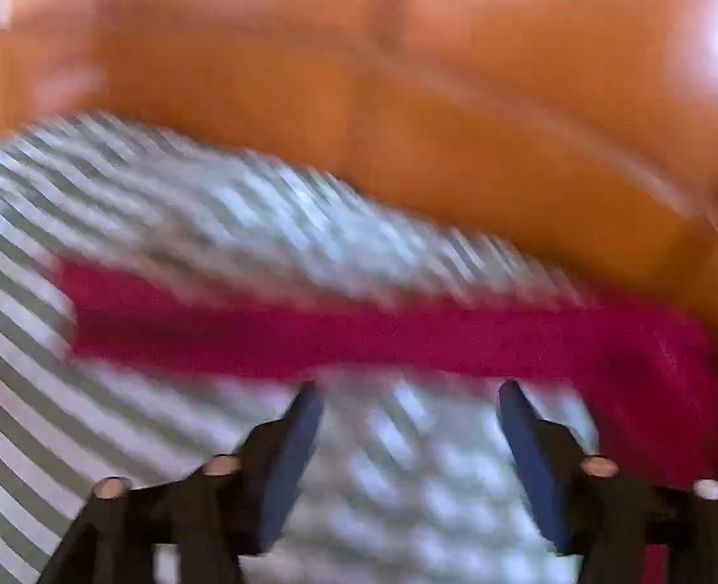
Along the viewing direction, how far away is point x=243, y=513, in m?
Approximately 0.067 m.

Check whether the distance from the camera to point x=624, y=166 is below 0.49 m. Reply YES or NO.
YES.

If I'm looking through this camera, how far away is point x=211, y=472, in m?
Approximately 0.075 m.

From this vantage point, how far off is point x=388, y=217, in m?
Approximately 0.352 m.

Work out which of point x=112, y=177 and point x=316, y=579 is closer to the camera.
Point x=316, y=579.

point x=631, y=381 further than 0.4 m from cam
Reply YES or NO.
NO.

